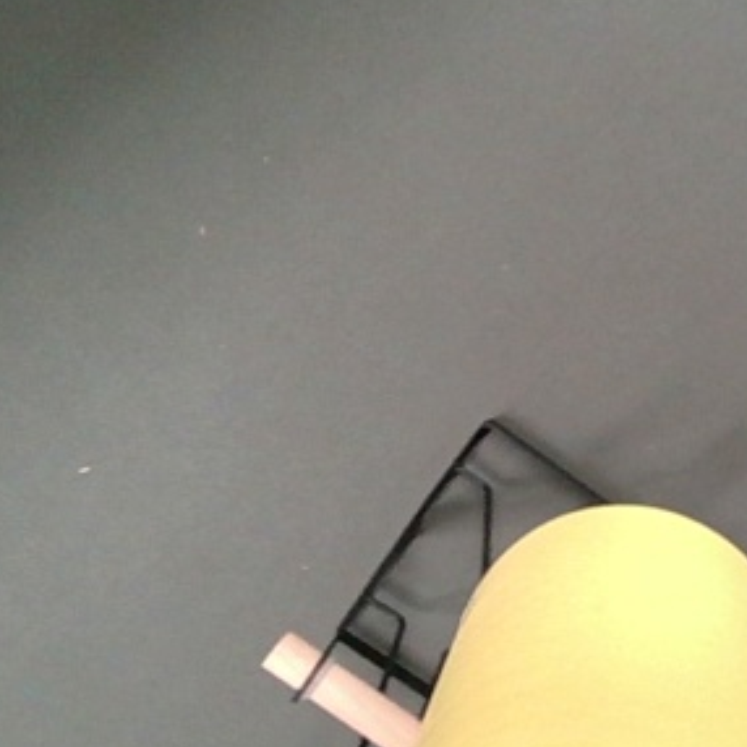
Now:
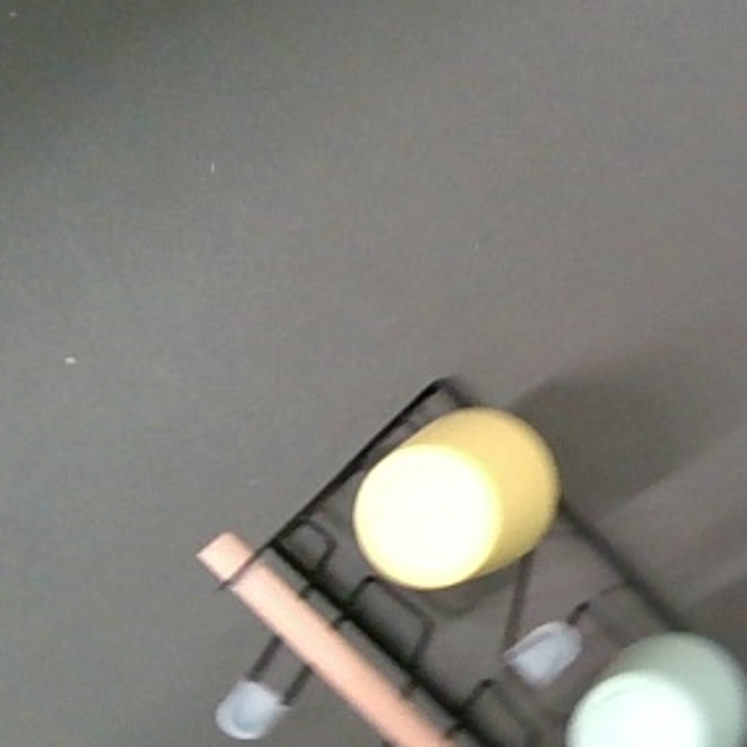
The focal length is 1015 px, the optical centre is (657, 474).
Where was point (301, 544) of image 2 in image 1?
[369, 628]
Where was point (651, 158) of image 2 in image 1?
[682, 130]
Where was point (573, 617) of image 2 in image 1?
hidden
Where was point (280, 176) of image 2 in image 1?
[278, 226]
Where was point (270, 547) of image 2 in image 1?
[338, 640]
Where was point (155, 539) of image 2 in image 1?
[210, 650]
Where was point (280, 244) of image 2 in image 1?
[291, 301]
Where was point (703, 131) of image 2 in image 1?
[735, 90]
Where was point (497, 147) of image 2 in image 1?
[510, 150]
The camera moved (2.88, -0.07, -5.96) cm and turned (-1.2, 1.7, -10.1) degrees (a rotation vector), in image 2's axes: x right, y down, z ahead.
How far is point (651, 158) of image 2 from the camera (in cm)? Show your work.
Same point in image 1: (682, 130)
Lens distortion: small
Without the rotation = (682, 130) rotated by (1.2, -1.7, 10.1) degrees = (714, 114)
Parallax in x = 714 - 651 = 63 px
Pixels from centre = 714 - 657 = 57 px
Depth = (focal length × move right - pixels from centre × move ahead) / parallax = (1015 × 2.88 - 57 × (-5.96)) / 63 = (2923.2 - (-339.72)) / 63 = 3262.92 / 63 = 51.8 cm
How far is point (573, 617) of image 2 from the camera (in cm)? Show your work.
Same point in image 1: hidden, so can't triangulate
Depth by eye ≈ 56.1 cm
